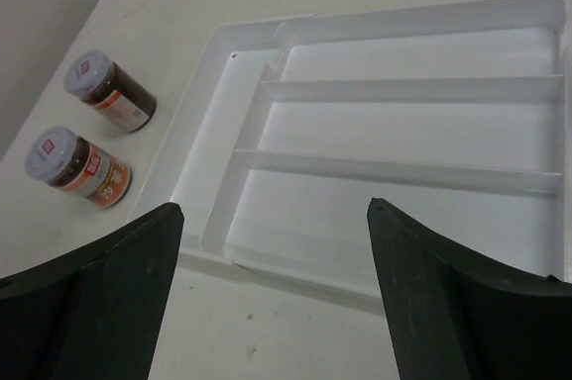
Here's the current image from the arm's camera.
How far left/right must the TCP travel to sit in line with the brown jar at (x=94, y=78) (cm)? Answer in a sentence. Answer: The arm's lateral step to align the jaws with the brown jar at (x=94, y=78) is 21.0cm left.
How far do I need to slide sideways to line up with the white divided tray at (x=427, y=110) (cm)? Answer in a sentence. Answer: Seen from the wrist camera, the white divided tray is offset from the fingertips by 13.1cm right.
